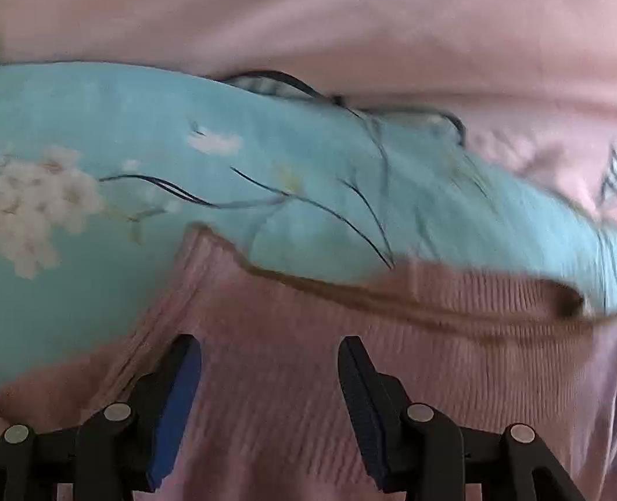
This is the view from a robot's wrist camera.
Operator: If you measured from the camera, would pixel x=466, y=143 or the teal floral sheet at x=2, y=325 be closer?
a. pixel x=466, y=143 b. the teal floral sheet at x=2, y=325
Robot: b
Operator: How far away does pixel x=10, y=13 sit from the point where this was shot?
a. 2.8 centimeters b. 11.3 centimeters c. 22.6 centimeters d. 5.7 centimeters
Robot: b
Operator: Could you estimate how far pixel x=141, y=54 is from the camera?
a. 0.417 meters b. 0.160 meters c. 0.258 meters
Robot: b
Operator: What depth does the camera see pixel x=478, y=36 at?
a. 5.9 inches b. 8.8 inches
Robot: a
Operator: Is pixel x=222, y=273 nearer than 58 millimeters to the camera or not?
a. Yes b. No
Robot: b
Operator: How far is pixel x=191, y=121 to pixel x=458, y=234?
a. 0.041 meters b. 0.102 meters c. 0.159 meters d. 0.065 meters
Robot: c
